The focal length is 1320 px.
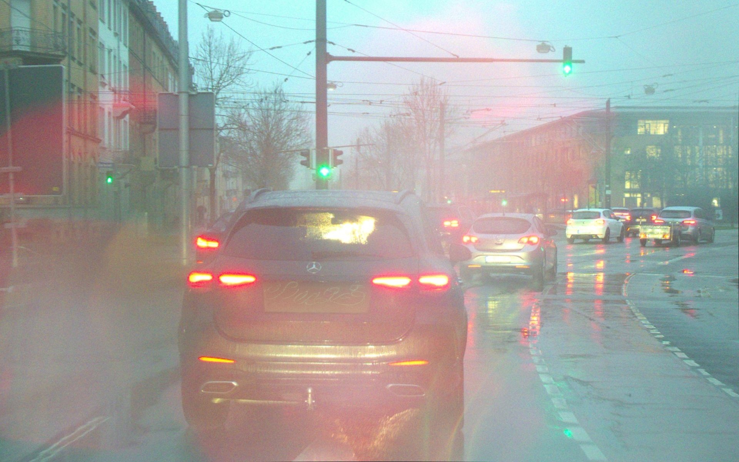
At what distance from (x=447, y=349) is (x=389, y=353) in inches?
13.3

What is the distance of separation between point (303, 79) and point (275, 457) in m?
2.18

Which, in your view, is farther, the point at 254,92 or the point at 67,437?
the point at 67,437

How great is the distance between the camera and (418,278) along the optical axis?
7.73 m

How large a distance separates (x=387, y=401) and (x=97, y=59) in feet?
200

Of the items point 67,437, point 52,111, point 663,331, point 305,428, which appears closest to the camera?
point 305,428

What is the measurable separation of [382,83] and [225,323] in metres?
1.67

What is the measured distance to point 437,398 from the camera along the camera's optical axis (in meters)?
7.58

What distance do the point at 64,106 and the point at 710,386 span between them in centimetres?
1221

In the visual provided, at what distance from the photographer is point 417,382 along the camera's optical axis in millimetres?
7643

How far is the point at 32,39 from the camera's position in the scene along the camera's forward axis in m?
55.1

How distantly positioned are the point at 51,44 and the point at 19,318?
134 feet

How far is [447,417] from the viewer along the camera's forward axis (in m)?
7.59

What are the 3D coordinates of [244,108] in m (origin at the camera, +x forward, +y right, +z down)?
(7.66, -0.71, -0.68)

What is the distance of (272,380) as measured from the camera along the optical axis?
25.3 ft

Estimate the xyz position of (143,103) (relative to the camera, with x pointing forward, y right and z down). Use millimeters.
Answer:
(78428, -13297, -7250)

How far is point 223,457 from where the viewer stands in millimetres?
7625

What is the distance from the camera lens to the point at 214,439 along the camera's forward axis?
773cm

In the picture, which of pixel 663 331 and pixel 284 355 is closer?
pixel 284 355

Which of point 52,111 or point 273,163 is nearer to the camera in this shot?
point 273,163

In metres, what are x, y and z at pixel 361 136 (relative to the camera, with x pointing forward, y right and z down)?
(7.72, -0.03, -0.52)

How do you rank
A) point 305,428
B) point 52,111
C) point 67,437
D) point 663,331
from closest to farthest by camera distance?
point 305,428, point 67,437, point 663,331, point 52,111

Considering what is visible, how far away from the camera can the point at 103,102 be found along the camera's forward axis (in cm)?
6828
